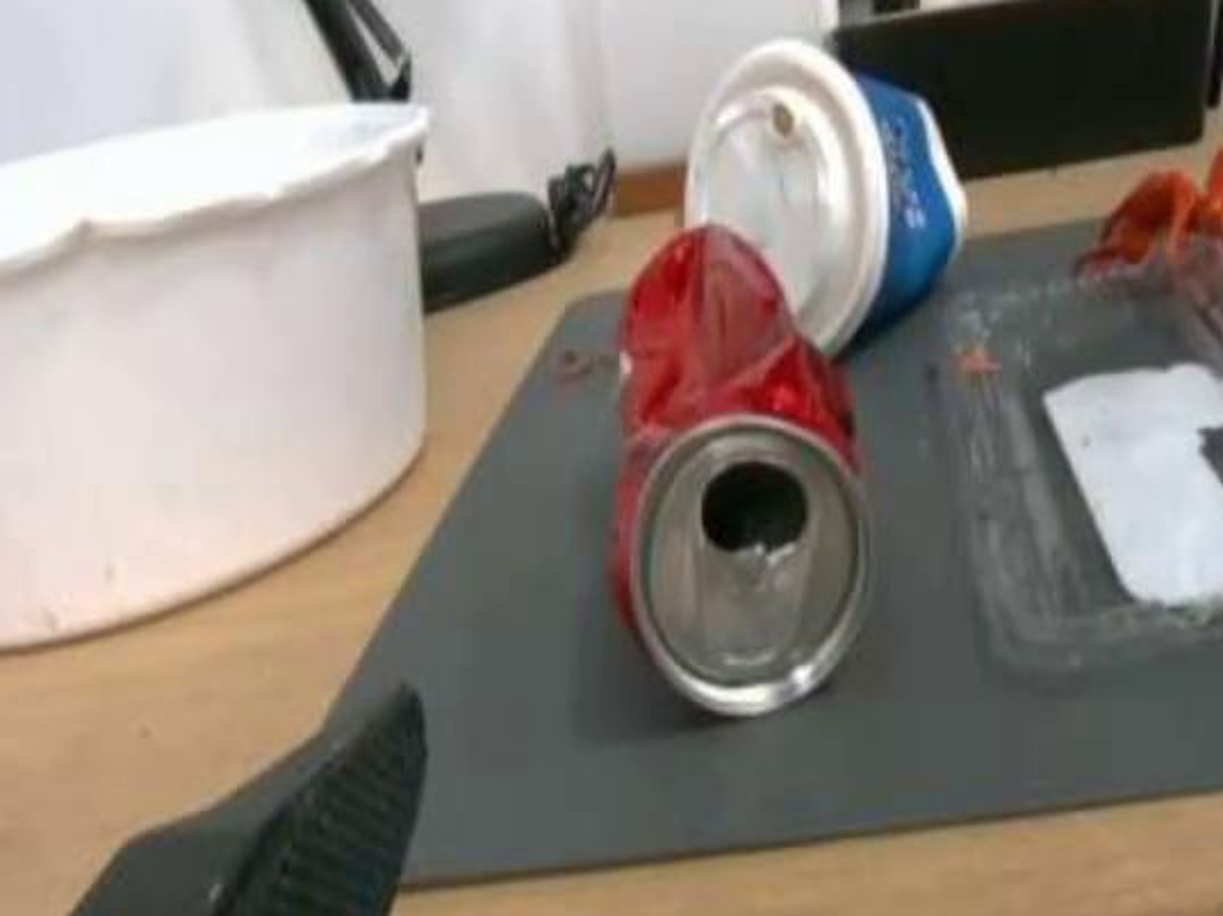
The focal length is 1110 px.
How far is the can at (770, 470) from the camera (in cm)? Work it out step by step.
Real size ≈ 5.2 cm
Endpoints: (620, 470), (857, 470)
Apparent size = 857 − 620 = 237 px
Depth = focal length × real size / apparent size = 1110 × 5.2 / 237 = 24.4 cm
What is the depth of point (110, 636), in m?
0.346
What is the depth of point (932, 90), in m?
0.669
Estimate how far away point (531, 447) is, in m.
0.422
